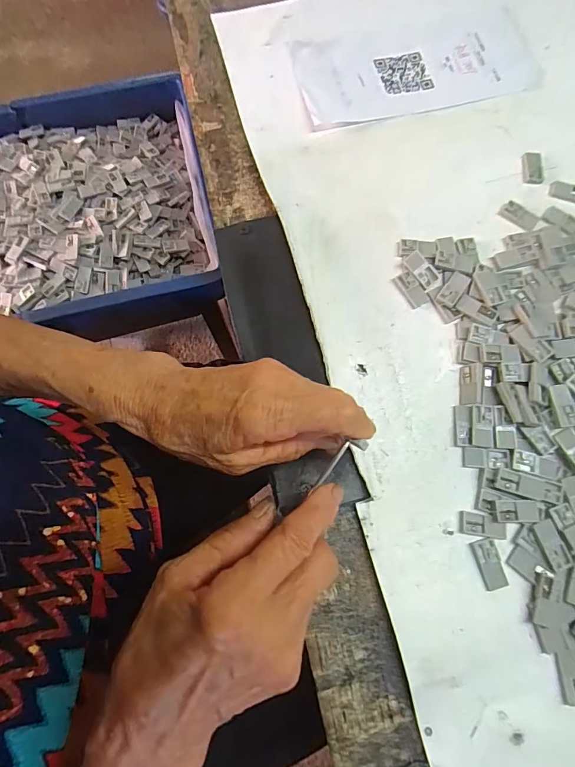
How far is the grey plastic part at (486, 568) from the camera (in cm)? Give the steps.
Opposite edges: (480, 539), (499, 589)
Physical size ≈ 3.2 cm
Apparent size = √((499 - 480)² + (589 - 539)²) = 53 px
Focal length ≈ 400 px
Depth = focal length × physical size / apparent size = 400 × 3.2 / 53 = 24.2 cm
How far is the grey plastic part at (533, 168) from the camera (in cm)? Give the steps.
Opposite edges: (531, 152), (533, 184)
Physical size ≈ 2.6 cm
Apparent size = √((533 - 531)² + (184 - 152)²) = 32 px
Depth = focal length × physical size / apparent size = 400 × 2.6 / 32 = 32.5 cm
